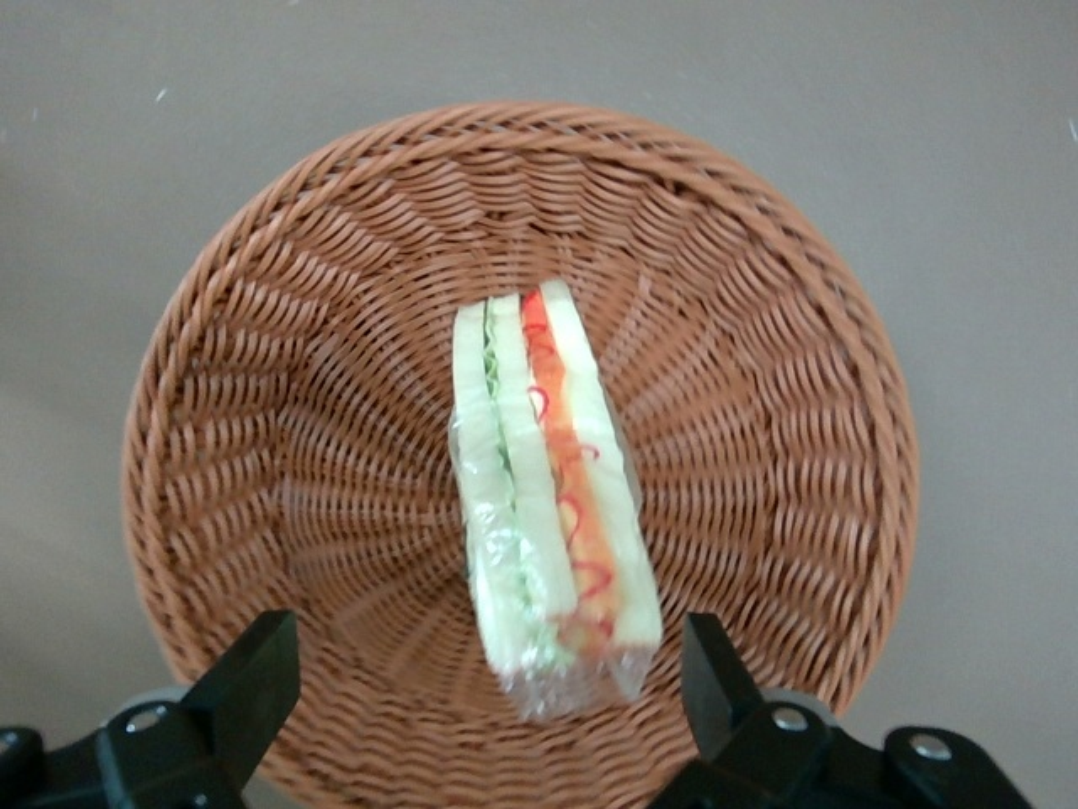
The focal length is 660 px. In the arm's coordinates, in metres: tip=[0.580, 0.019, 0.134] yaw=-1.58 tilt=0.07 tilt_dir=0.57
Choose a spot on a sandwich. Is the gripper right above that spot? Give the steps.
Sandwich: at (548, 506)
Where the gripper would land: (499, 604)
Gap right in the image ≈ 0.013 m
Gap up in the image ≈ 0.023 m
Image right, in the arm's axes = (cos(yaw), sin(yaw)) = (cos(-1.58), sin(-1.58)) = (-0.009, -1.000)
Image up, in the arm's axes = (-sin(yaw), cos(yaw)) = (1.000, -0.009)
Move = gap right × image right + gap up × image up = 0.013 × (-0.009, -1.000) + 0.023 × (1.000, -0.009) = (0.023, -0.013) m
Goal = tip + move = (0.580, 0.019) + (0.023, -0.013) = (0.603, 0.006) m
Length of the move = √(0.023² + (-0.013)²) = 0.026 m
Lined up (within 0.02 m)? 0.026 ≥ 0.02, so no
